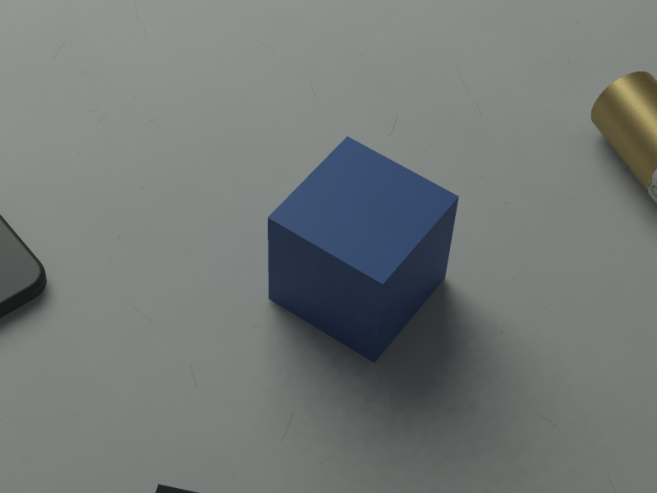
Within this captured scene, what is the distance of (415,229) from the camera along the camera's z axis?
0.477 metres

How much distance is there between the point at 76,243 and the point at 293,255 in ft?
0.341

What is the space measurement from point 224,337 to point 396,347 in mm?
68

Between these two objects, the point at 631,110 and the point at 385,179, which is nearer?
the point at 385,179

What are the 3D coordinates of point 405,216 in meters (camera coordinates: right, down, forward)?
(0.029, -0.011, 0.480)

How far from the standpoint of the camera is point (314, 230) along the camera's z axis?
0.475m

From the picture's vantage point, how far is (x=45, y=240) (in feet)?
1.753

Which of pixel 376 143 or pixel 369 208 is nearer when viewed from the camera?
pixel 369 208

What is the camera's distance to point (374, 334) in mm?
487

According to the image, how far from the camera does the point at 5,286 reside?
1.669 feet

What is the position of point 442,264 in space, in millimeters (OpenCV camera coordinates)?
(46, 7, 515)

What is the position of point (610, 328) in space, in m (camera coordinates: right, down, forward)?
(0.114, 0.033, 0.515)

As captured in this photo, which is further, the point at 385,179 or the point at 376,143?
the point at 376,143

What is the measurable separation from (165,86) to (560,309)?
0.209m

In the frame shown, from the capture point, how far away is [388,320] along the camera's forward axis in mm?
488

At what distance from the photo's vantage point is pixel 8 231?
526 millimetres

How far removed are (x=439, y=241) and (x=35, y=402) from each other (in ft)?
0.545

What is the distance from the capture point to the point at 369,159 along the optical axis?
49.8 cm

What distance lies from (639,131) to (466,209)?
8.1cm

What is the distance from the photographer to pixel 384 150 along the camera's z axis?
22.49 inches

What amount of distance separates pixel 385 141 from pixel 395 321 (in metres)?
0.108
